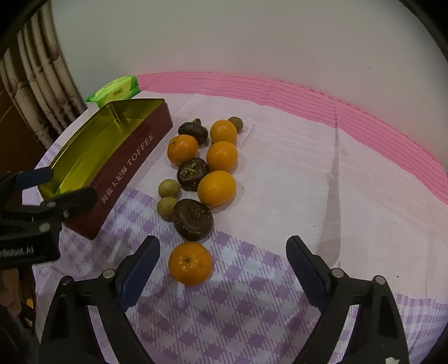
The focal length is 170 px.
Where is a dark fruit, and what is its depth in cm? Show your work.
Position in the image: (192, 217)
Edge pixels: (172, 212), (212, 228)
Apparent span = √((212 - 172)² + (228 - 212)²) = 43 px
Physical span ≈ 4.0 cm
Distance = focal length · physical span / apparent span = 170 · 4.0 / 43 = 15.8 cm
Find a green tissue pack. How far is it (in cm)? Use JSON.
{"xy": [123, 87], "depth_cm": 33.6}
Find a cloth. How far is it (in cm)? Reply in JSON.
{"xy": [364, 201], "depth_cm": 17.1}
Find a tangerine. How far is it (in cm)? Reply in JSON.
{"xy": [190, 263], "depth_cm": 13.0}
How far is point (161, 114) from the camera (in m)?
0.24
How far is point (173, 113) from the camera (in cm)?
30.1
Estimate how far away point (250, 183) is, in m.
0.20
